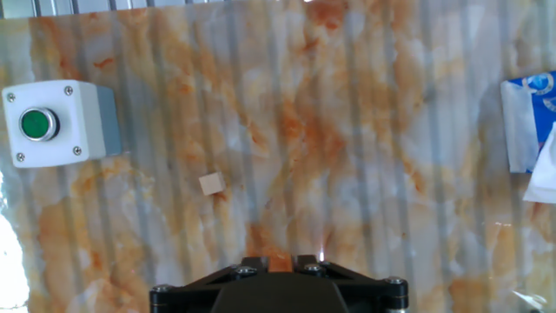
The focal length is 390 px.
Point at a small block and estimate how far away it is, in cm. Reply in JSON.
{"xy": [213, 183], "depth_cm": 40.6}
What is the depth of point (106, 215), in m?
0.43
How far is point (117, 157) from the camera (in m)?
0.42
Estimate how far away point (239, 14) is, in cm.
40.8
